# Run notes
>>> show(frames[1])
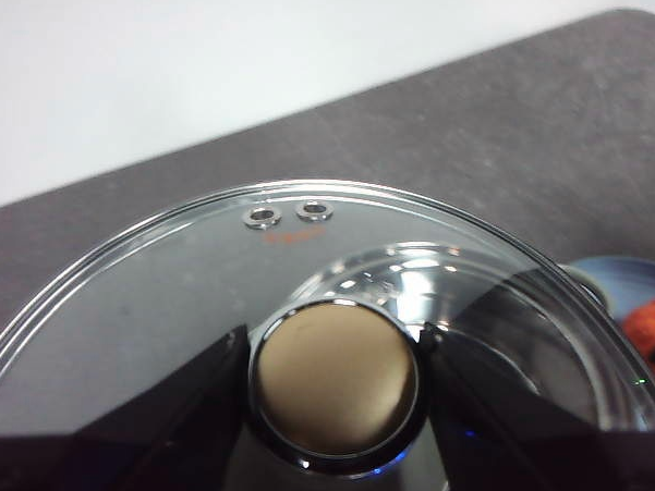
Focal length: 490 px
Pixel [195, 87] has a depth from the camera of 0.757 metres.
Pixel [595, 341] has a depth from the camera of 0.163 metres.
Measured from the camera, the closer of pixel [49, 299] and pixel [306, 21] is pixel [49, 299].
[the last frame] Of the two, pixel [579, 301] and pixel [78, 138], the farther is pixel [78, 138].
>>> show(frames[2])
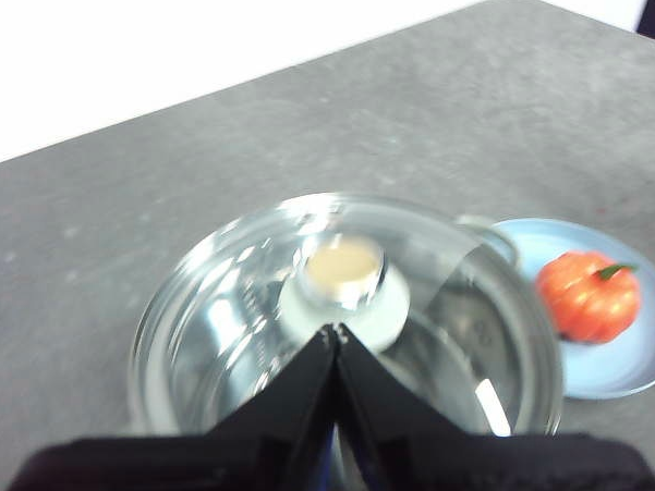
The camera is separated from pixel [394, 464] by 0.063 metres.
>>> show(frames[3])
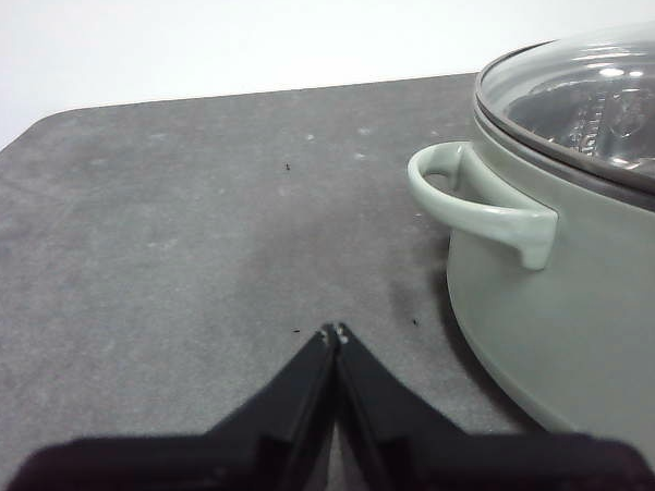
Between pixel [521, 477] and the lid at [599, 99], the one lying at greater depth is the lid at [599, 99].
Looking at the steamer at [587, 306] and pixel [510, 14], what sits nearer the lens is the steamer at [587, 306].
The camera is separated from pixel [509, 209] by 0.176 metres.
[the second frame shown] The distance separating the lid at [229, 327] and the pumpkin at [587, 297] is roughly 0.284 metres.
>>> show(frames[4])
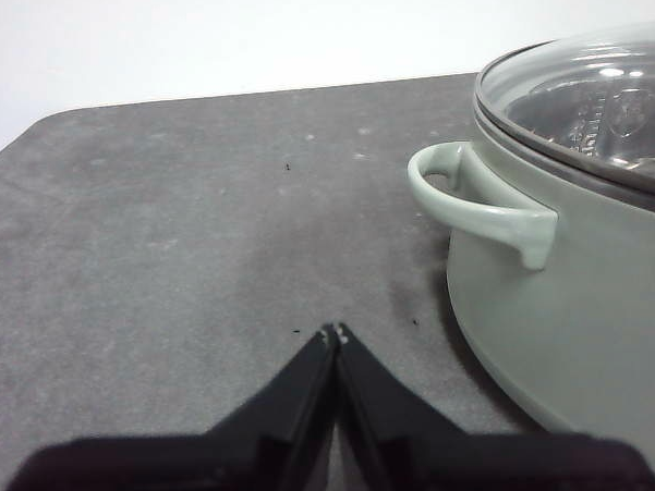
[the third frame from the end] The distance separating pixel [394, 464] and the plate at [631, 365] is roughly 0.432 metres.
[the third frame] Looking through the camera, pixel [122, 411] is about 0.269 metres away.
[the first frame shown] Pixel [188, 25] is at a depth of 0.699 metres.
